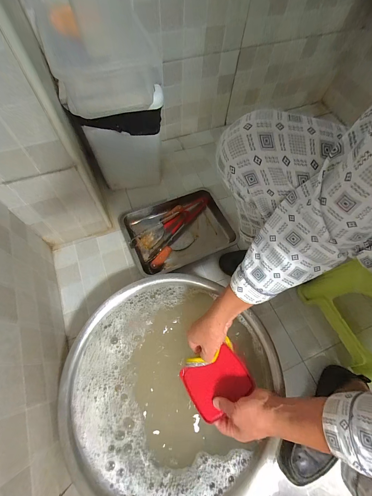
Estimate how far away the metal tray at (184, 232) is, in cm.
78.1
